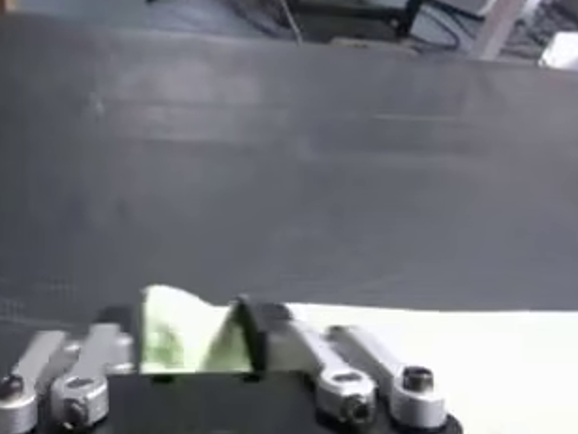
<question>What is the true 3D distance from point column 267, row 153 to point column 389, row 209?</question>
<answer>~66 millimetres.</answer>
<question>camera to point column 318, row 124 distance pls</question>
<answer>~351 millimetres.</answer>
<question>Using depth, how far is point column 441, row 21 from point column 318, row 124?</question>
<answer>~2480 millimetres.</answer>
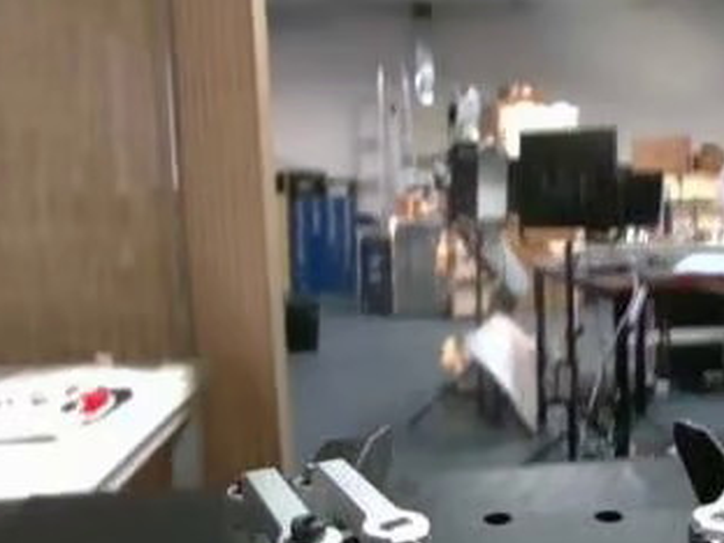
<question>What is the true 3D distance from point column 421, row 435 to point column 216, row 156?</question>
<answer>~2323 millimetres.</answer>
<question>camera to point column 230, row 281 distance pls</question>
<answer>~1261 millimetres.</answer>
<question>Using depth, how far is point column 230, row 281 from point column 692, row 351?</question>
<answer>~3298 millimetres.</answer>
